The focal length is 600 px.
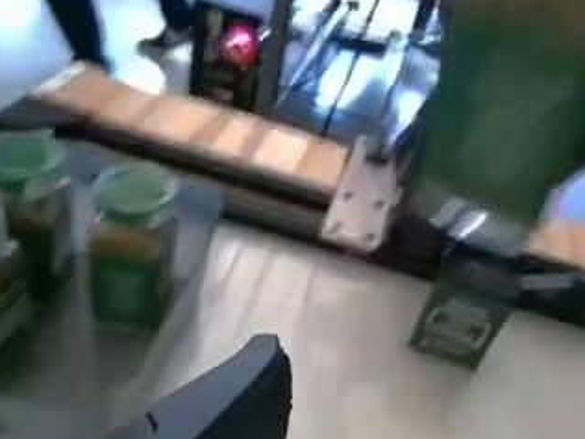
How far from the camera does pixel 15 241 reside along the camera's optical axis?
38.3cm

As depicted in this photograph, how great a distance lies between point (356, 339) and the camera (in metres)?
0.46

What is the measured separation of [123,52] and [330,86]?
0.84m

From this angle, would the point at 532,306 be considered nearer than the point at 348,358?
No

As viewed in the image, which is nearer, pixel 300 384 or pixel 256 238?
pixel 300 384

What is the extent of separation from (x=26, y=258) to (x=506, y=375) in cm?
34.5

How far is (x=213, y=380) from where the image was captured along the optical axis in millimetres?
87

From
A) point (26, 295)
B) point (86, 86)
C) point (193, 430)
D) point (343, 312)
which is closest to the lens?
point (193, 430)

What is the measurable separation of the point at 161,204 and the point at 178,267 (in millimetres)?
67

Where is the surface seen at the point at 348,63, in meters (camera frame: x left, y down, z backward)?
(-0.272, -0.718, -2.829)

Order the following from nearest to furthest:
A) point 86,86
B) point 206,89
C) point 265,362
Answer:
1. point 265,362
2. point 86,86
3. point 206,89

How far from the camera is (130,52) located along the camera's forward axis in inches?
103.52

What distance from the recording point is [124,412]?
32.7cm

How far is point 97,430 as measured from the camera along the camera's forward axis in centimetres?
30.2

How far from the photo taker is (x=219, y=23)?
1978 mm

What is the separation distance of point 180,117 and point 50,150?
286mm

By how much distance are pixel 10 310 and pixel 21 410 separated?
0.09 meters

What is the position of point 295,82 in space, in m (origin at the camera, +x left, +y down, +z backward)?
(-0.023, -0.557, -2.533)

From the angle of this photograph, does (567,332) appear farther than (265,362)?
Yes

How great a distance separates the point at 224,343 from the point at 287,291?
0.245 ft

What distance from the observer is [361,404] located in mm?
407

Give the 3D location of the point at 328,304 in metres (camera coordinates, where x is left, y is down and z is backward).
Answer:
(-0.030, 0.068, -0.480)

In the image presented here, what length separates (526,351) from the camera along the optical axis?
47.4 cm
